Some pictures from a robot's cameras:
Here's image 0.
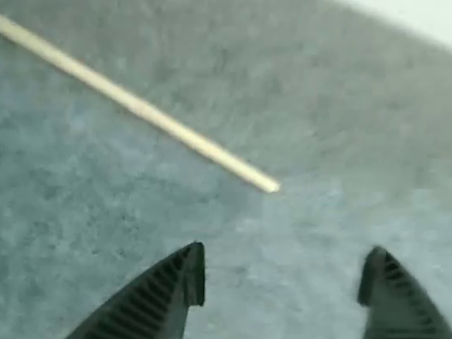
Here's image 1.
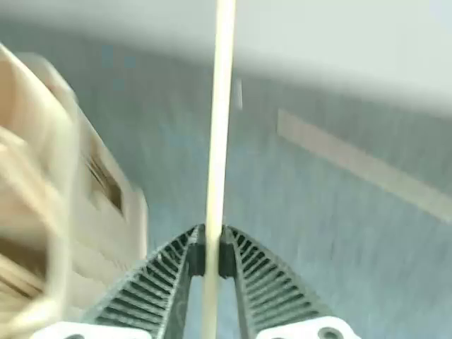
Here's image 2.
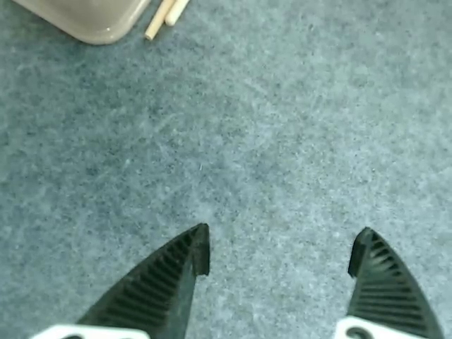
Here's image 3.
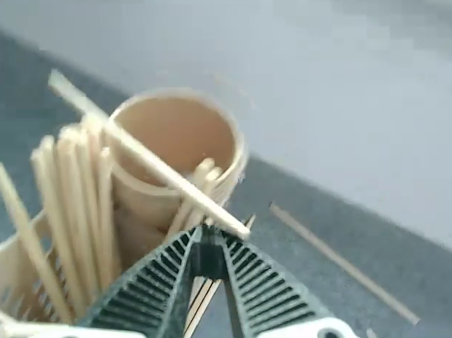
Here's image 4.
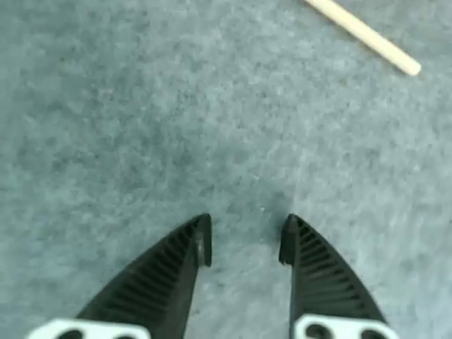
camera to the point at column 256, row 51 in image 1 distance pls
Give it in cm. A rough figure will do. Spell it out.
Thirty-nine centimetres.

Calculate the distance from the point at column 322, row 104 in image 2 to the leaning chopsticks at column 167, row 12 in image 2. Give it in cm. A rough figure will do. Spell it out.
Ten centimetres.

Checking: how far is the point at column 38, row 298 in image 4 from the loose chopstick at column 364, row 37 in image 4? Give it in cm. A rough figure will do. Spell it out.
Seventeen centimetres.

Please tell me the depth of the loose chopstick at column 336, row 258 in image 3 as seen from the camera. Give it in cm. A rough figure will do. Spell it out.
Thirty-seven centimetres.

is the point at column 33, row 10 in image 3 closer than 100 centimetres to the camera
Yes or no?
Yes.

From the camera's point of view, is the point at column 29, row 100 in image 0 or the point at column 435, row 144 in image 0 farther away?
The point at column 435, row 144 in image 0.

